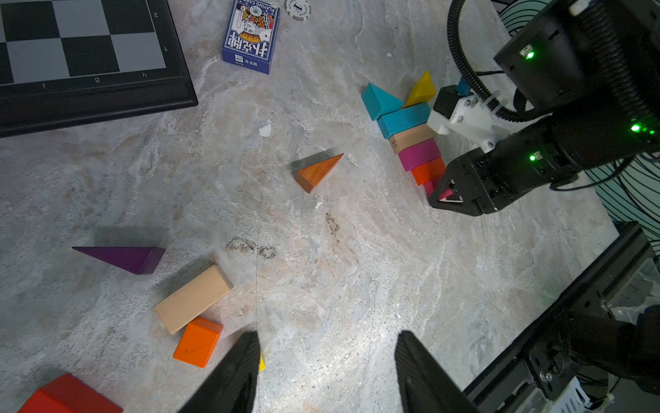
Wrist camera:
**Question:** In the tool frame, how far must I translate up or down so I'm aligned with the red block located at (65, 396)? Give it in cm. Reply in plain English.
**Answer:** The gripper's vertical error to the red block located at (65, 396), expressed in its own frame, is 11.8 centimetres down.

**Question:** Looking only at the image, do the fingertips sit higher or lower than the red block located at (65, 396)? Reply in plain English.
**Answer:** The fingertips are higher in the image.

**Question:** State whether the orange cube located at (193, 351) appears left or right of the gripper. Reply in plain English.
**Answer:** In this image, the orange cube located at (193, 351) sits on the gripper's left.

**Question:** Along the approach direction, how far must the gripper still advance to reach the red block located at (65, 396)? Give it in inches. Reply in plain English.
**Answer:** Only counting the approach direction, the red block located at (65, 396) is forward of the fingertip plane by 1.5 inches.

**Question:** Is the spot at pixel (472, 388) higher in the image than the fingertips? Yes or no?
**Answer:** No.

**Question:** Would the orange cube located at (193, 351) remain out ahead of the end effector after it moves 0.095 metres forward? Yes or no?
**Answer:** No.

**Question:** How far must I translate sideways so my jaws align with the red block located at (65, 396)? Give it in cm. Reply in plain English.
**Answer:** The lateral shift required before the jaws line up with the red block located at (65, 396) is 20.7 centimetres left.

